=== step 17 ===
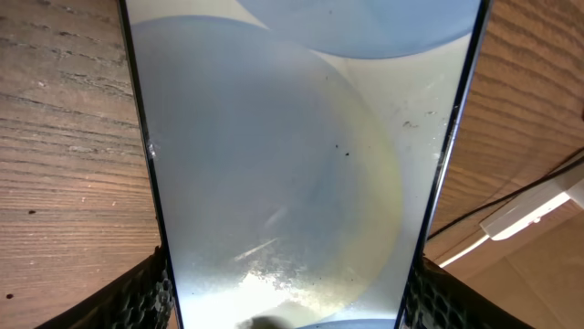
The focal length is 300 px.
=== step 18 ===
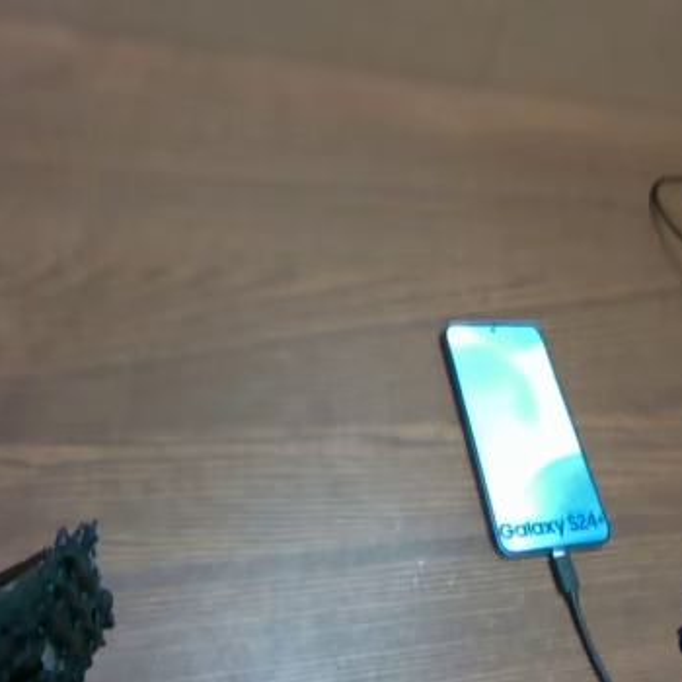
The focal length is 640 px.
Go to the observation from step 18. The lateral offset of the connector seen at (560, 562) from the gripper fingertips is 92 mm right.
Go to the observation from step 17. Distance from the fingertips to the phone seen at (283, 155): 41 mm.
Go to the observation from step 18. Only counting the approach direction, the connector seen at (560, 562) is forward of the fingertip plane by 203 mm.
